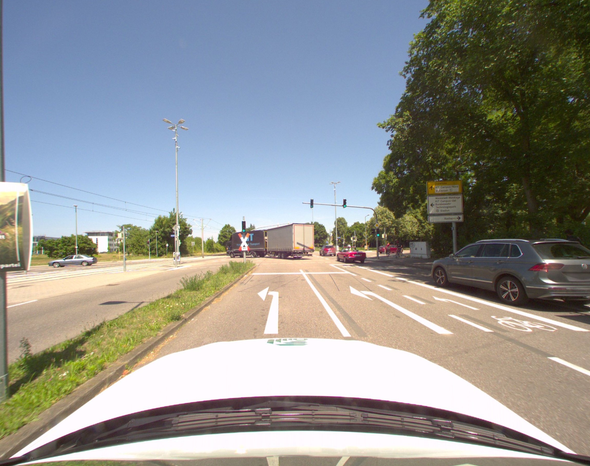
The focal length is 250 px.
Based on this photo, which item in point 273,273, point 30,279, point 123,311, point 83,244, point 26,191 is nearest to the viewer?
point 26,191

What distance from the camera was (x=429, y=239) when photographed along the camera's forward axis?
68.2ft

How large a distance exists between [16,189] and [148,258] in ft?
143

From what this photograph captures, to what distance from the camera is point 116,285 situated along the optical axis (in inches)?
419

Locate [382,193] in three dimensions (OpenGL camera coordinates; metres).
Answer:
(7.18, 3.22, -21.21)

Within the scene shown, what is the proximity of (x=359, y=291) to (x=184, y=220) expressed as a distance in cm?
5513

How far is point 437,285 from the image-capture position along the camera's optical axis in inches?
366

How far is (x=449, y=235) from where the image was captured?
19581 millimetres

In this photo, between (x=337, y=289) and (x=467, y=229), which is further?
(x=467, y=229)

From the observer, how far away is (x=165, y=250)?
51001mm

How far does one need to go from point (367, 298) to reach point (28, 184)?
6948 millimetres

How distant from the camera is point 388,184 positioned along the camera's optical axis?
20.0m

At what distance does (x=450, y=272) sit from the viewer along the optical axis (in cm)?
856

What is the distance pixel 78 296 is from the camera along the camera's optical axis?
26.5 feet

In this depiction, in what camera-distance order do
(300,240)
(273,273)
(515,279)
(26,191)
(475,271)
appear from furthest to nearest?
(300,240) > (273,273) > (475,271) > (515,279) > (26,191)

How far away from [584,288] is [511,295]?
1.26 metres

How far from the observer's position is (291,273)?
43.6 ft

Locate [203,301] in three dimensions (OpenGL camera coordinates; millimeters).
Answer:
(-2386, -1738, -6287)

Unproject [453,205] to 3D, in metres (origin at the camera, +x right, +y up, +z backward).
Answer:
(10.35, 1.73, -17.09)

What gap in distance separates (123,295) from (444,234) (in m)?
20.7

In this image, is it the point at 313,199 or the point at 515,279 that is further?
the point at 313,199

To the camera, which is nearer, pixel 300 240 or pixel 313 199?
pixel 313 199

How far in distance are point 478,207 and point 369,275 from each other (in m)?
11.3
